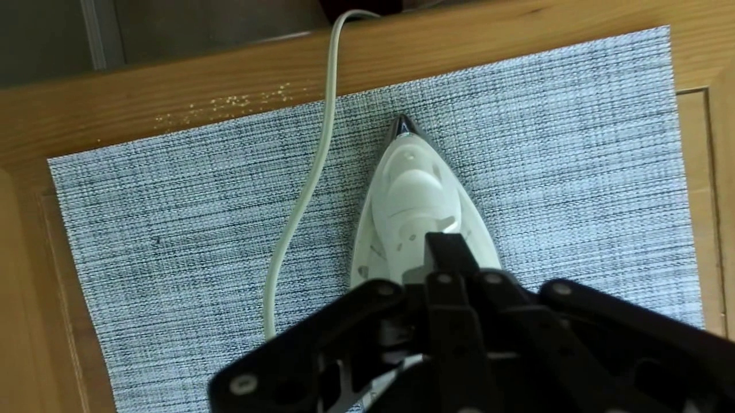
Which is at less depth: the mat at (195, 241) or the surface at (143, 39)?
The mat at (195, 241)
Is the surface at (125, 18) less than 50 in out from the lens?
Yes
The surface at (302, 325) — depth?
About 4.1 in
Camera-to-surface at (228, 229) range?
About 12.3 in
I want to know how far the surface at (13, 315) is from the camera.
About 13.4 in
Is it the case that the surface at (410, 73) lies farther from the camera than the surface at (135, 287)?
No
